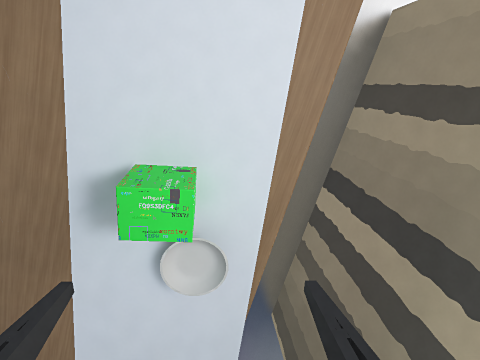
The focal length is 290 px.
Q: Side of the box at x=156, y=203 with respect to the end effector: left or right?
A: left
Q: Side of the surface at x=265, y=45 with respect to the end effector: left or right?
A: right
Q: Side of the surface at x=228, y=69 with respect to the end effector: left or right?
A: right
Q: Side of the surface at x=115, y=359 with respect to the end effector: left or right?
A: left
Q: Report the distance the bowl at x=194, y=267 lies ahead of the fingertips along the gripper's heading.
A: about 238 mm
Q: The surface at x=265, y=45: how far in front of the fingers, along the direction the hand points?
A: about 249 mm
